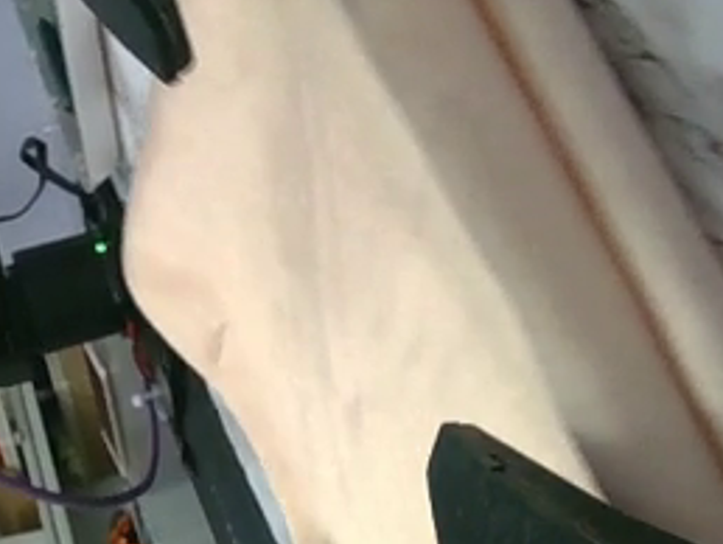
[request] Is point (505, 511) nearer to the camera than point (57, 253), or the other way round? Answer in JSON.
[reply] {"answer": "point (505, 511)"}
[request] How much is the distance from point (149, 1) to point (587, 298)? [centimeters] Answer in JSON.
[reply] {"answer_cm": 6.2}
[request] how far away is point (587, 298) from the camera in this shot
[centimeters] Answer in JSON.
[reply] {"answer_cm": 13.6}
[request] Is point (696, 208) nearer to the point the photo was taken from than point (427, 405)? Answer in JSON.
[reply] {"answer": true}
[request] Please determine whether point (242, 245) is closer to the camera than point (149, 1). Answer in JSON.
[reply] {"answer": false}
